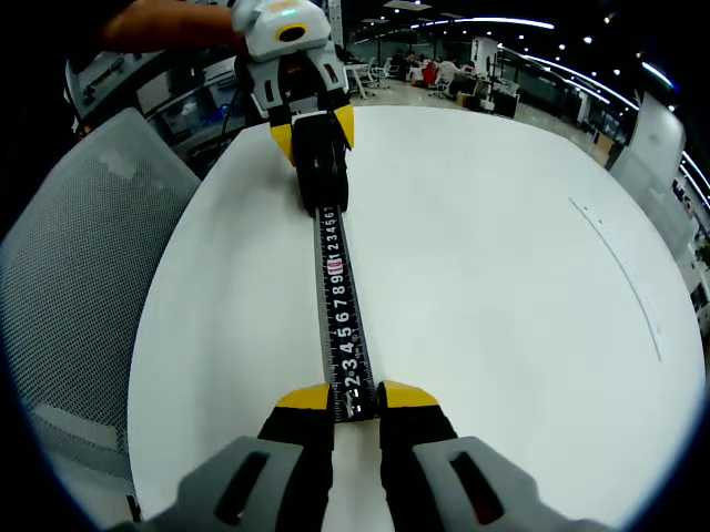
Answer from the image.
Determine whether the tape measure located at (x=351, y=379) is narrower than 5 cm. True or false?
true

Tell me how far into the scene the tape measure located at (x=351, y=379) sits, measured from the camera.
approximately 12 cm

